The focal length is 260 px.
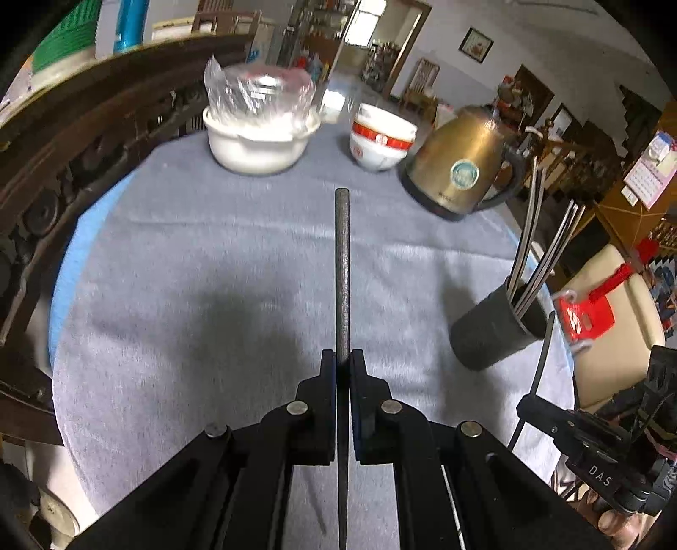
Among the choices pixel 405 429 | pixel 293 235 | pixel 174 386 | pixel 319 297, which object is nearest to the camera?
pixel 405 429

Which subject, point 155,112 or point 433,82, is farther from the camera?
point 433,82

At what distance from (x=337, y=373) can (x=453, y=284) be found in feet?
0.98

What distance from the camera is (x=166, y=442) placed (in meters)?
0.15

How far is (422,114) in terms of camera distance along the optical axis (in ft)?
10.98

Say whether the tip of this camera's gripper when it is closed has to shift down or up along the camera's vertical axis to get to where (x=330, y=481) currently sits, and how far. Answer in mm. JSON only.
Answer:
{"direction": "down", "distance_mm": 128}

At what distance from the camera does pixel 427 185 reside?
1.369 ft

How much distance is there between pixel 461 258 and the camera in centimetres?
40.0

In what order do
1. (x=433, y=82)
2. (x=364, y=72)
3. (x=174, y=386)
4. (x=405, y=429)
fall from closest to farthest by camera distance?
(x=405, y=429)
(x=174, y=386)
(x=433, y=82)
(x=364, y=72)

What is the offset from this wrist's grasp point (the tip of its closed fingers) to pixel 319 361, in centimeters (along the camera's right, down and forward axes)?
(-1.6, 3.1, 10.6)

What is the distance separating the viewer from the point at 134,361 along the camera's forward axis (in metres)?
0.17

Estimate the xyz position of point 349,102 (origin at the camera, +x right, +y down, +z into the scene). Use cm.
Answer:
(15.5, -238.2, 267.1)

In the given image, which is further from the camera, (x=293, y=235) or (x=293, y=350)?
(x=293, y=235)

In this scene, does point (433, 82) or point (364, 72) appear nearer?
point (433, 82)

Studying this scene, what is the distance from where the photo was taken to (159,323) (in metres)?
0.20

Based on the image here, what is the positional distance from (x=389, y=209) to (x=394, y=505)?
406 millimetres

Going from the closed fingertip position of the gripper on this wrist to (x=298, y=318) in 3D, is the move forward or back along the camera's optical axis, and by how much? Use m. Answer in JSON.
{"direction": "forward", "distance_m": 0.123}

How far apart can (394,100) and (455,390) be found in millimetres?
4612

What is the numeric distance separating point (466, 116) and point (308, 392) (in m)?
0.46

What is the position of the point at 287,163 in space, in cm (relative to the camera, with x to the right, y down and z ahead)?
(-7.5, -19.0, 35.3)

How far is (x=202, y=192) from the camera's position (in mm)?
303

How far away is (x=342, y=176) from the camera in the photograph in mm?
419

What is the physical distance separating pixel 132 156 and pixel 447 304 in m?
0.55

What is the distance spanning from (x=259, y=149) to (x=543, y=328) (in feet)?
1.36

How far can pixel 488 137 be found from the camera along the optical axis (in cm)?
32.2

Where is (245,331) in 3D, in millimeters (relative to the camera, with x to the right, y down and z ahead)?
(-86, 38, 229)

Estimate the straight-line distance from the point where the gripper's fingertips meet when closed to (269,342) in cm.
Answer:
11.9
